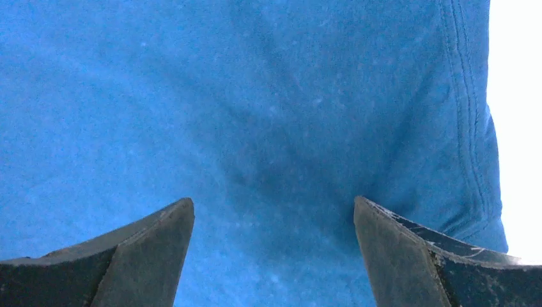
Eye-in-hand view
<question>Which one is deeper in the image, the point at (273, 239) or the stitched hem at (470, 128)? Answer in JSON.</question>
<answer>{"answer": "point at (273, 239)"}</answer>
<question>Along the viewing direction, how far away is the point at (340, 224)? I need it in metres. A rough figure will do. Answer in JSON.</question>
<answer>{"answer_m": 0.16}</answer>
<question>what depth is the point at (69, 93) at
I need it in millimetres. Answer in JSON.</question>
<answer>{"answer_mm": 186}</answer>
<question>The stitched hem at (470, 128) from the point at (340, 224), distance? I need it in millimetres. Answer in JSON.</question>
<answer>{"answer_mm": 81}</answer>
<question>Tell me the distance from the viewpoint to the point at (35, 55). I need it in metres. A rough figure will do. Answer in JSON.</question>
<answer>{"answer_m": 0.19}</answer>
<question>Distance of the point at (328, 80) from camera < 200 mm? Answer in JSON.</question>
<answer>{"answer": true}</answer>
